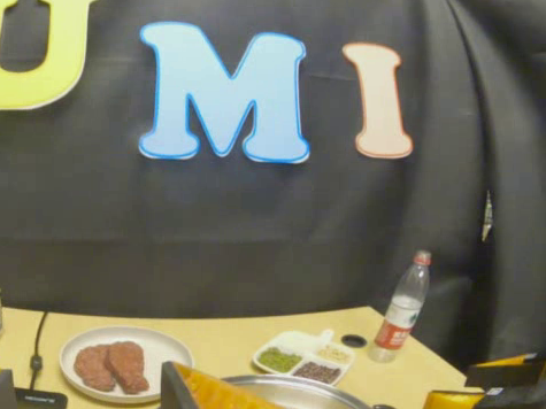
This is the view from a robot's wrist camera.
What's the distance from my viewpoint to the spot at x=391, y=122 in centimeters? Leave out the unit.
93.3
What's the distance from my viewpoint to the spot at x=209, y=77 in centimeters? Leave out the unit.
71.1
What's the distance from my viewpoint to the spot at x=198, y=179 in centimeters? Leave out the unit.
73.7
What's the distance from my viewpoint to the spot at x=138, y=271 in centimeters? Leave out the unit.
71.7
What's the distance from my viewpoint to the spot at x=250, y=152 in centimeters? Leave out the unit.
78.0
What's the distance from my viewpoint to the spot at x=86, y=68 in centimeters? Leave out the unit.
60.0
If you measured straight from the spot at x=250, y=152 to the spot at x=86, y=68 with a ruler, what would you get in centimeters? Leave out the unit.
38.8
